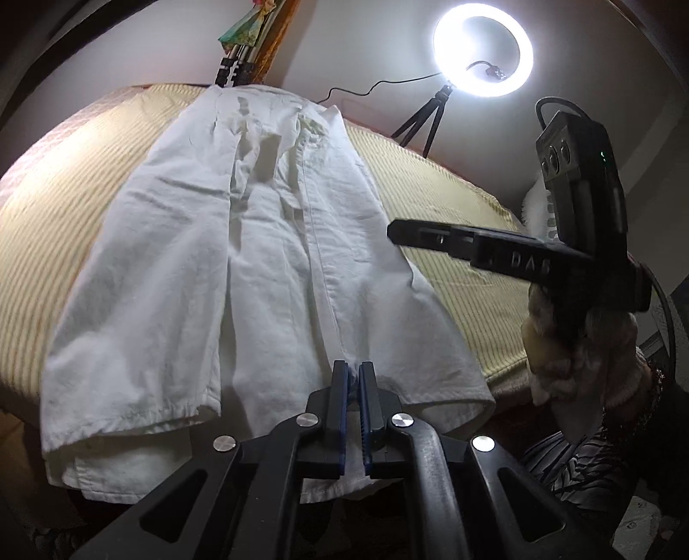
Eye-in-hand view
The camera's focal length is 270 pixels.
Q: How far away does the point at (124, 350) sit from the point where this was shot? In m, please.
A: about 0.089 meters
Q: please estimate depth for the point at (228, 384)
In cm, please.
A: about 10.2 centimeters
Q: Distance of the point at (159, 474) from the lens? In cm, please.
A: about 7.1 centimeters
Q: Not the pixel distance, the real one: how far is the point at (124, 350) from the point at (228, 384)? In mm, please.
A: about 56 millimeters
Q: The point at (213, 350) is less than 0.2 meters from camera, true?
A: yes
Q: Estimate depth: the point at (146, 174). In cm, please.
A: about 14.7 centimeters
